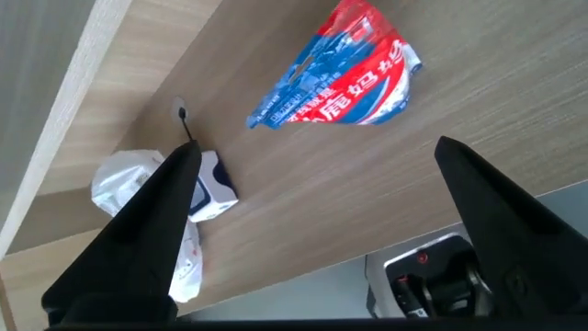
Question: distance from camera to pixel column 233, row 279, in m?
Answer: It's about 0.59 m away.

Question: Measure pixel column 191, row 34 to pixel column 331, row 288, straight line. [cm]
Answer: roughly 119 cm

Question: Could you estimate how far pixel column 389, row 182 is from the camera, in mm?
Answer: That's 394 mm.

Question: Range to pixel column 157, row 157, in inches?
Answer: 26 in from the camera.

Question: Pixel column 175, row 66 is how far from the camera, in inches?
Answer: 24 in, roughly.

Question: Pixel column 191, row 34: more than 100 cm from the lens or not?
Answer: no

